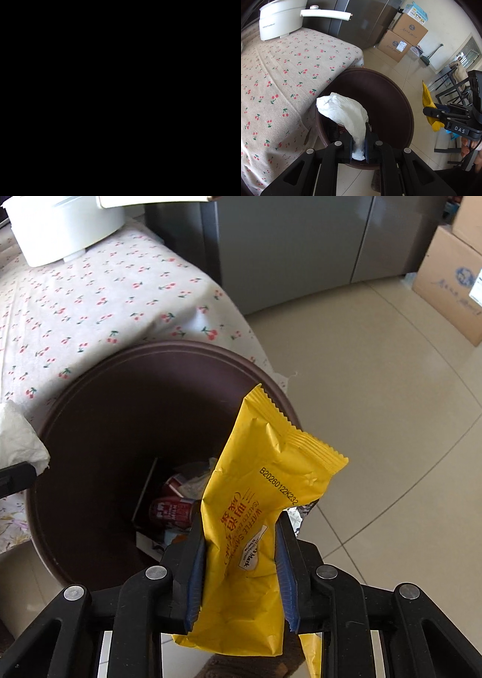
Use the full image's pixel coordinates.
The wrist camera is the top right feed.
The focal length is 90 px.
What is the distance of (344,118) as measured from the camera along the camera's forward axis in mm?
98

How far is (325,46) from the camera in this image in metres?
0.212

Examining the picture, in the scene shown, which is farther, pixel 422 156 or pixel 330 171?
pixel 422 156

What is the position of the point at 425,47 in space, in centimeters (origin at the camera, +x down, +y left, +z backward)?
(-137.8, -169.1, -157.2)

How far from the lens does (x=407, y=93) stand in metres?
0.787

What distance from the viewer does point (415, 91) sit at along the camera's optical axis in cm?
86.2

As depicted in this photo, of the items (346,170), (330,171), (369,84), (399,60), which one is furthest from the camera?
(399,60)

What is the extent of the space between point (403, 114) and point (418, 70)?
4.610 feet

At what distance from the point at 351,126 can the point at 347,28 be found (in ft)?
1.677

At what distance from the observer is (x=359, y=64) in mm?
259

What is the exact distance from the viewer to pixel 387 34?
0.802 m

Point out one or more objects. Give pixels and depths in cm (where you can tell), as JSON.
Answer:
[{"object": "white electric pot", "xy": [280, 21]}, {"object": "wrapper", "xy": [428, 105]}, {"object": "dark brown trash bin", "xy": [393, 93], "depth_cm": 28.8}, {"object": "cherry-print cloth", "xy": [278, 68]}, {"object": "crumpled white tissue", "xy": [345, 113], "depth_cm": 9.9}]

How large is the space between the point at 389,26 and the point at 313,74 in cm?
113.0

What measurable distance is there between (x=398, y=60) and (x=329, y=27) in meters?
0.909

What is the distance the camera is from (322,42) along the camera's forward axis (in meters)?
0.223

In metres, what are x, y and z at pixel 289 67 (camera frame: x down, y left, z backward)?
(-0.070, 0.143, -0.142)

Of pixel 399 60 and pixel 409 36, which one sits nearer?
pixel 409 36

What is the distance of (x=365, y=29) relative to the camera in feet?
1.737
